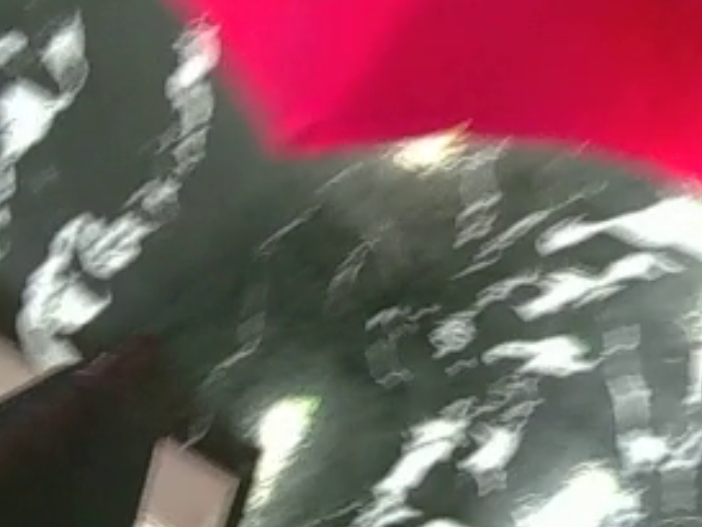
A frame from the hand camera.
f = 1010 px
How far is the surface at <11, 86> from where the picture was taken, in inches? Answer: 11.2 inches
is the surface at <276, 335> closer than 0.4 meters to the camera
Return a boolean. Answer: true
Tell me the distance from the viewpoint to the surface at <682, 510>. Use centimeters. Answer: 25.5 centimeters
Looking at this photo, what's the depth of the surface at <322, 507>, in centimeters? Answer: 31.5 centimeters
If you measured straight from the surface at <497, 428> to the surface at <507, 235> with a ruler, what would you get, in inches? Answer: 2.3 inches
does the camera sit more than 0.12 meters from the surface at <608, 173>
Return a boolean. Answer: true
